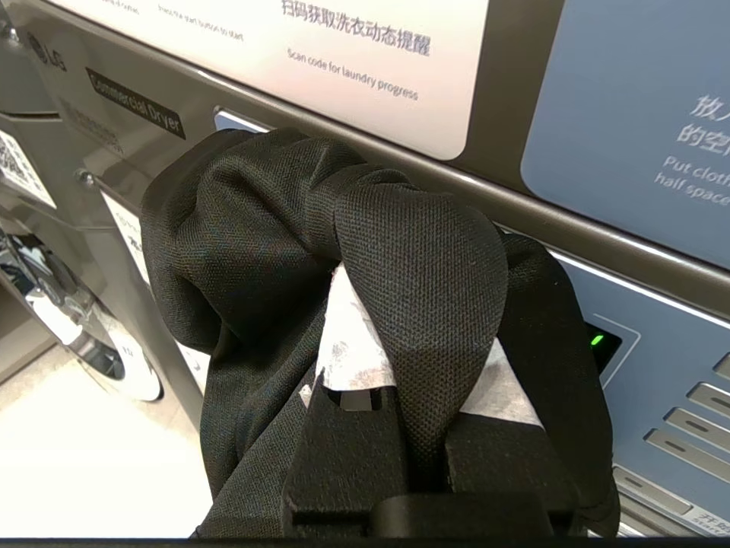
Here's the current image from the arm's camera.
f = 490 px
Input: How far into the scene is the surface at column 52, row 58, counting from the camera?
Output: 0.254 metres
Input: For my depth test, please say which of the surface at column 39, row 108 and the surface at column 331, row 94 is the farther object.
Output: the surface at column 39, row 108
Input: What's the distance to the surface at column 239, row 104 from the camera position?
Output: 0.175 metres
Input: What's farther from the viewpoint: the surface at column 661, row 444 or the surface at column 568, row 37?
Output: the surface at column 661, row 444
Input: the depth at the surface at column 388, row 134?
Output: 0.141 metres
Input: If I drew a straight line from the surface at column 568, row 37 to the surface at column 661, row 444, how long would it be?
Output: 0.123 metres
